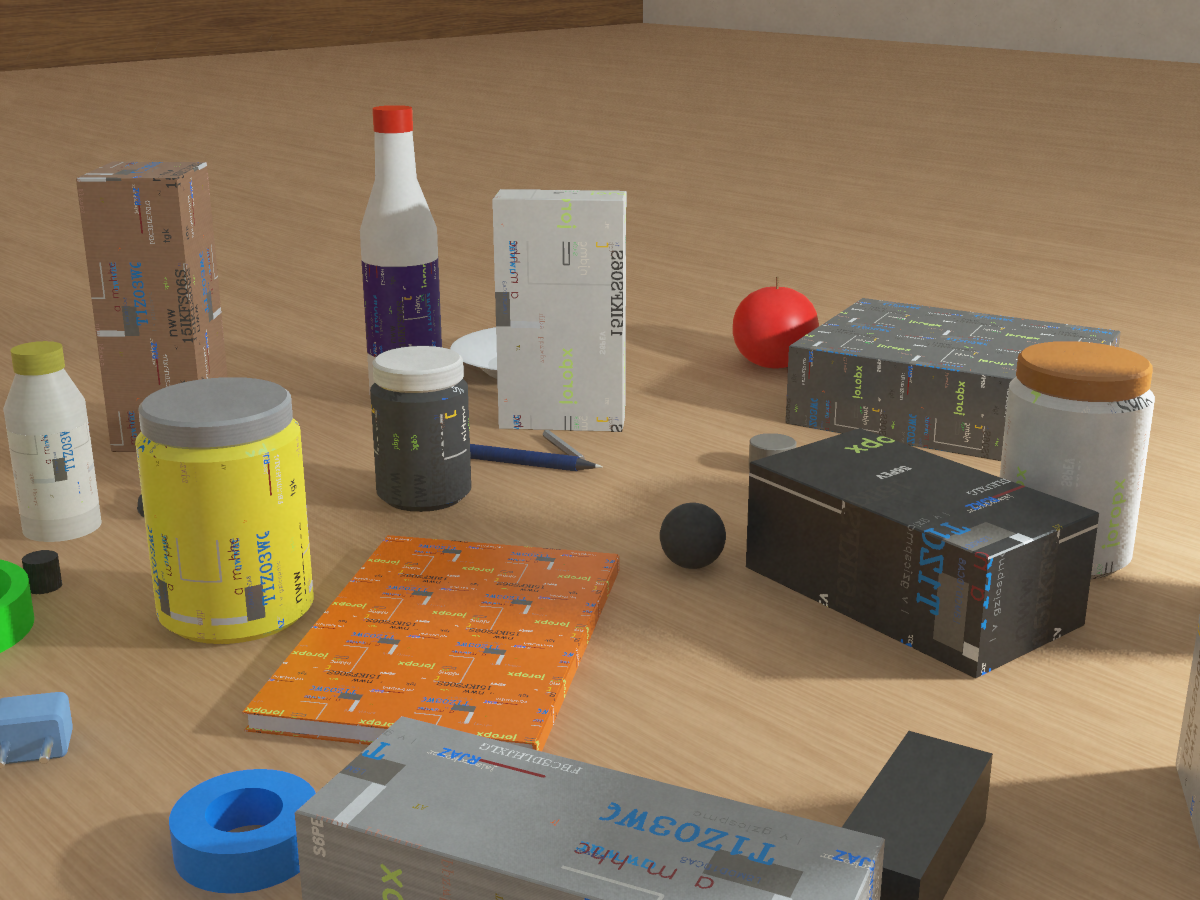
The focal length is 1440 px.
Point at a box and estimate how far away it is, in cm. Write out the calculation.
Location: (560, 309)
Edge pixels: (558, 190), (558, 430)
Span in the image = 430 - 190 = 240 px
Actual span: about 18.1 cm
Distance = focal length * actual span / span in the image = 1440 * 18.1 / 240 = 108.6 cm
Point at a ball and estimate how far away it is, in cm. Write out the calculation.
Location: (692, 535)
Edge pixels: (660, 536), (725, 536)
Span in the image = 725 - 660 = 65 px
Actual span: about 3.8 cm
Distance = focal length * actual span / span in the image = 1440 * 3.8 / 65 = 84.2 cm
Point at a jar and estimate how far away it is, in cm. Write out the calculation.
Location: (1083, 435)
Edge pixels: (1003, 448), (1144, 468)
Span in the image = sqrt((1144 - 1003)^2 + (468 - 448)^2) = 142 px
Actual span: about 7.9 cm
Distance = focal length * actual span / span in the image = 1440 * 7.9 / 142 = 80.1 cm
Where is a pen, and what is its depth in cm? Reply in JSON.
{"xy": [530, 458], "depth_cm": 102.1}
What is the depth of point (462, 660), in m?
0.739
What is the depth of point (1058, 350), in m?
0.855
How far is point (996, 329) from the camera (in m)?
1.128
